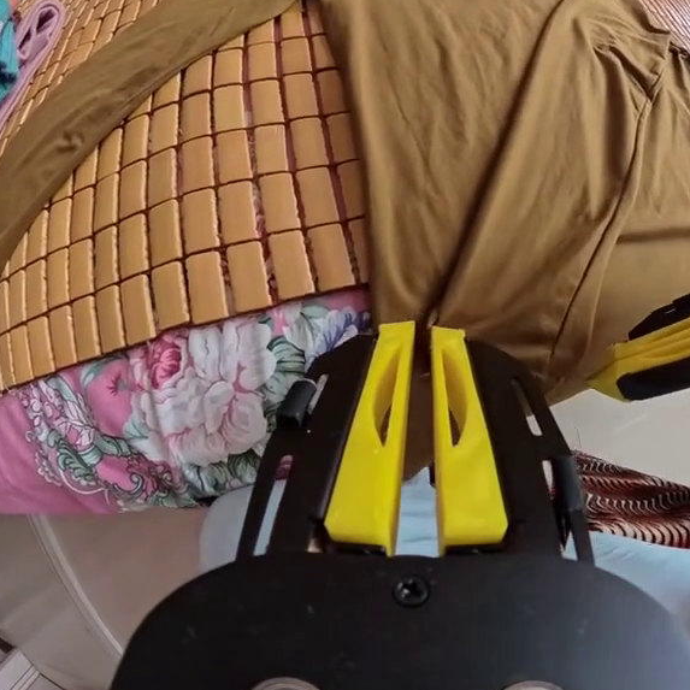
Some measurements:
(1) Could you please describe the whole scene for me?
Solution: A black gripper with yellow fingertips is reaching towards a brown garment spread over a bed-like surface. Beneath the garment is a tan mat made of small rectangular tiles, lying on pink fabric with a floral pattern. Another yellow and black gripper tip is visible at the right, near some patterned fabric.
(2) Tell me: pixel 467,137 or pixel 475,528, which is nearer the camera? Answer in a sentence.
Solution: Comparing pixel 467,137 with pixel 475,528, the nearer to the camera is pixel 475,528.
(3) distance from camera to the woven bamboo mat seen at 204,181? Answer in a sentence.
Solution: The woven bamboo mat seen at 204,181 sits 19.8 cm from the camera.
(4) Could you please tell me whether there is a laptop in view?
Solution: No, there is no laptop in view.
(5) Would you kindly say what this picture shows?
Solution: The picture shows a black and yellow gripper at the edge of a brown garment laid over a tiled tan mat and pink floral fabric.
(6) How much distance separates the camera from pixel 204,142? Tell me briefly.
Solution: The camera sees pixel 204,142 at a depth of 19.9 cm.
